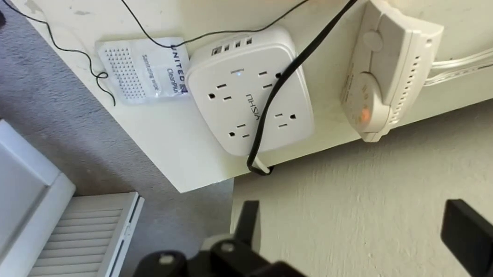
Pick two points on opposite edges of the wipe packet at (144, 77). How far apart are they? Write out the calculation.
Physical size ≈ 6.3 cm
Endpoints: (141, 39), (147, 102)
Apparent size = √((147 - 141)² + (102 - 39)²) = 63 px
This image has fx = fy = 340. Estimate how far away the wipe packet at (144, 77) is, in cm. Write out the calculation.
Distance from the camera = focal length · physical size / apparent size = 340 · 6.3 / 63 = 34.0 cm
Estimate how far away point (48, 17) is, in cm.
28.8
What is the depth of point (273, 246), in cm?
38.7
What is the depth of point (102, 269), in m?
1.081
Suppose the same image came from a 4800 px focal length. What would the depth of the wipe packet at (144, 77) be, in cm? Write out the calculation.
Distance from the camera = focal length · physical size / apparent size = 4800 · 6.3 / 63 = 480.0 cm
